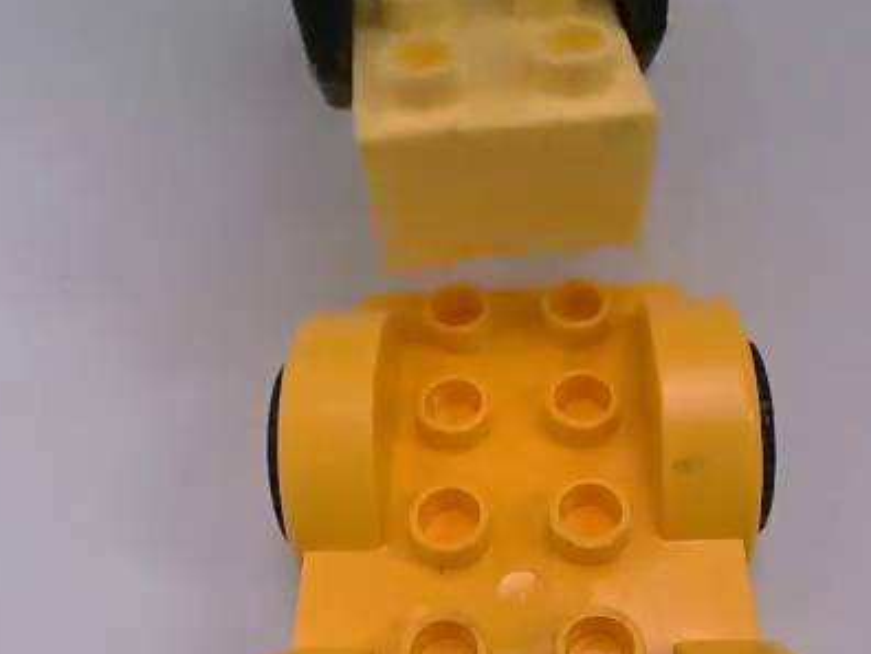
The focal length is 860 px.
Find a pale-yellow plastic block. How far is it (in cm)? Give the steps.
Pixel: (504, 106)
Endpoints: (355, 118), (646, 90)
Size in pixels = sqrt((646 - 355)^2 + (118 - 90)^2) = 292 px
Actual size ≈ 3.1 cm
Distance = focal length * actual size / size in pixels = 860 * 3.1 / 292 = 9.1 cm
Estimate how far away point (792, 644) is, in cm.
11.1
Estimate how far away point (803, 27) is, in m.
0.196
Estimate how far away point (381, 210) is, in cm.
9.5
